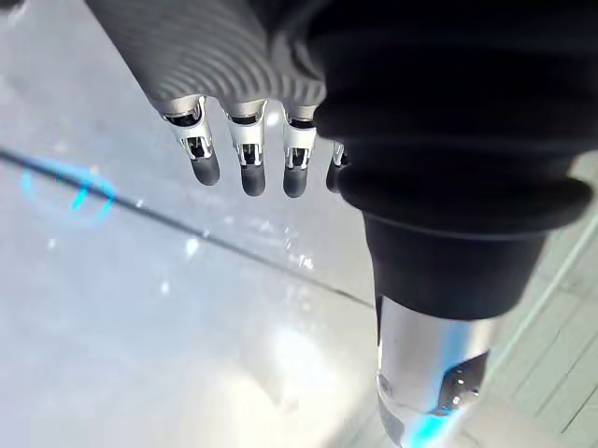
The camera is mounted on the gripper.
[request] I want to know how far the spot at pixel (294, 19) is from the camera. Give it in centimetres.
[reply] approx. 5.7 cm
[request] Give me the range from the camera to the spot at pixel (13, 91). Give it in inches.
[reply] approx. 5.6 in
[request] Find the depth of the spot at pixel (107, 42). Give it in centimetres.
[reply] approx. 16.5 cm
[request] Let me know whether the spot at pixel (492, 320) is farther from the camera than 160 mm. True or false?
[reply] false
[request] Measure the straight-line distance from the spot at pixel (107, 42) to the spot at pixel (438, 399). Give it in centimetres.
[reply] approx. 24.2 cm
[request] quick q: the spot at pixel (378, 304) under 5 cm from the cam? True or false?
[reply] false
